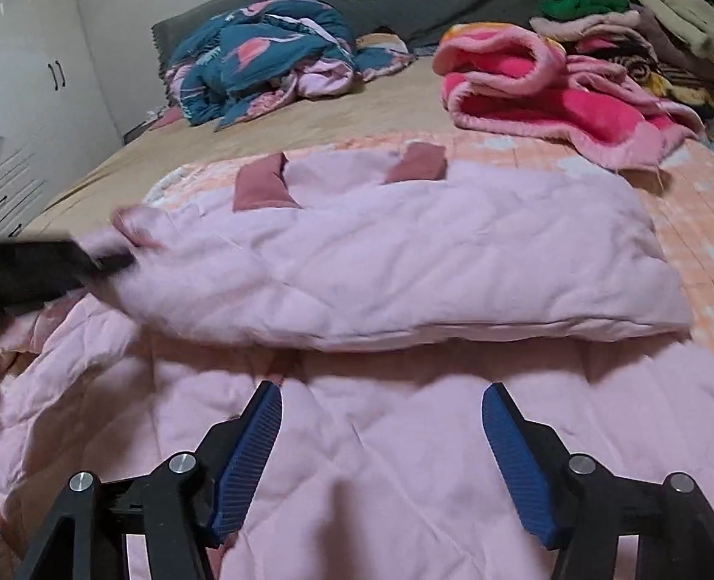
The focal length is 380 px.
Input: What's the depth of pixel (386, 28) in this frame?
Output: 1.508 metres
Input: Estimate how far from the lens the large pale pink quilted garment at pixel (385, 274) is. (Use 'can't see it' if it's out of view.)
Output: 0.191 metres
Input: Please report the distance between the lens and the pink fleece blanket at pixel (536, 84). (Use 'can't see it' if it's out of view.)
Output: 0.461 metres
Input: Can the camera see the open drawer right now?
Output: no
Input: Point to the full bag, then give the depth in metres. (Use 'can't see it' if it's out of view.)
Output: can't see it
